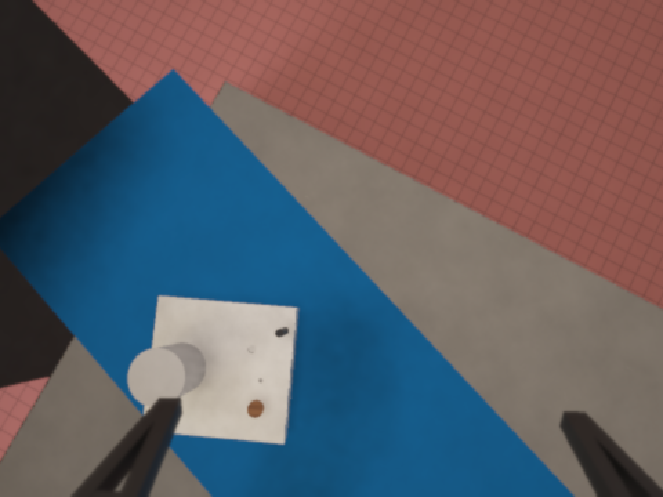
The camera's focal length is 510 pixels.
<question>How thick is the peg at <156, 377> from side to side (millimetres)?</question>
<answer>50 mm</answer>
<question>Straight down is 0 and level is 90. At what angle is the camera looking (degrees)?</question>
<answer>7°</answer>
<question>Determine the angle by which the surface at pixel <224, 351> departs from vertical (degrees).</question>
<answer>90°</answer>
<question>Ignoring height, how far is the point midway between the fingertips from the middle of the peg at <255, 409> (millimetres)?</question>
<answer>116 mm</answer>
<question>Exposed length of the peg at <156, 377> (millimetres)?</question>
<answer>70 mm</answer>
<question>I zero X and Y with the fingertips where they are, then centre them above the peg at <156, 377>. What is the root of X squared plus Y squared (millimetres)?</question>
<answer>169 mm</answer>
